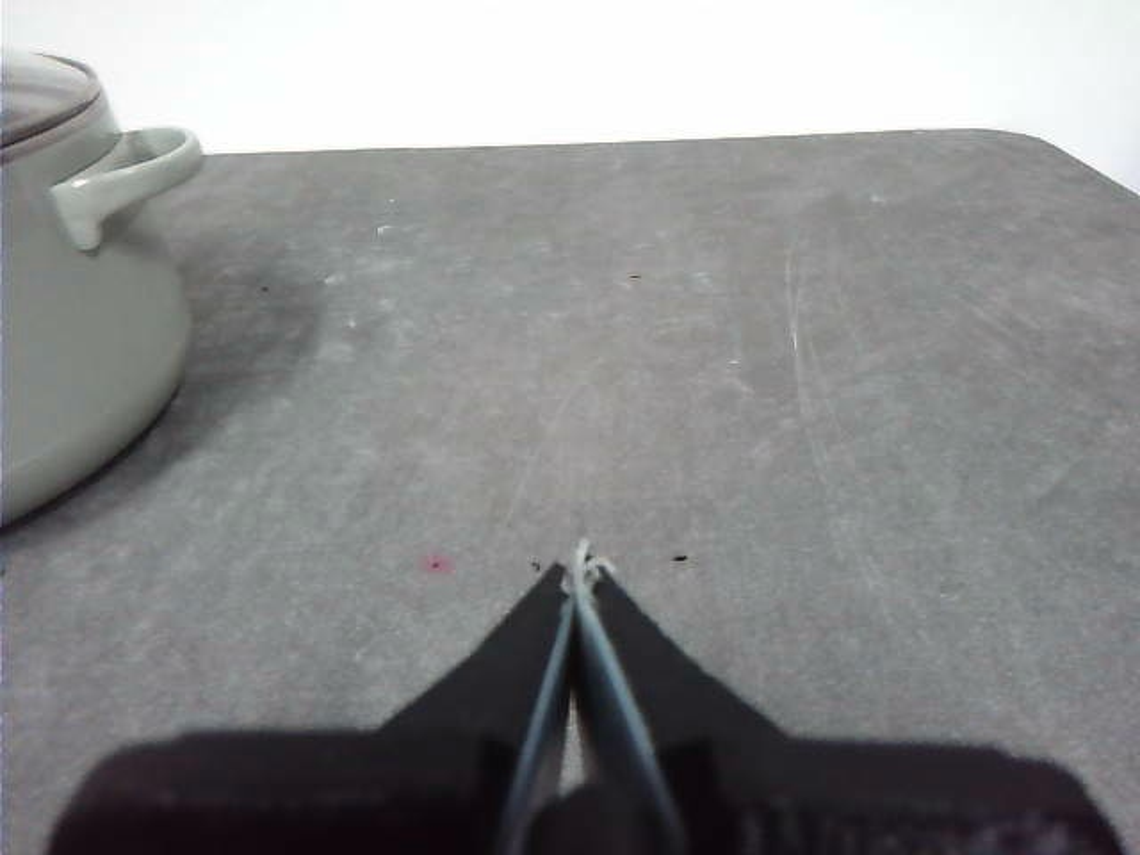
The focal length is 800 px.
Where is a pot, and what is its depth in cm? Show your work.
Location: (97, 312)
Edges: (100, 86), (100, 462)
Size in pixels = 462 - 86 = 376 px
Real size ~ 14.9 cm
Depth = focal length * real size / size in pixels = 800 * 14.9 / 376 = 31.7 cm
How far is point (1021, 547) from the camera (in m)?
0.29
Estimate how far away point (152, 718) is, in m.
0.24
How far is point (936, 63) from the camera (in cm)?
67.6
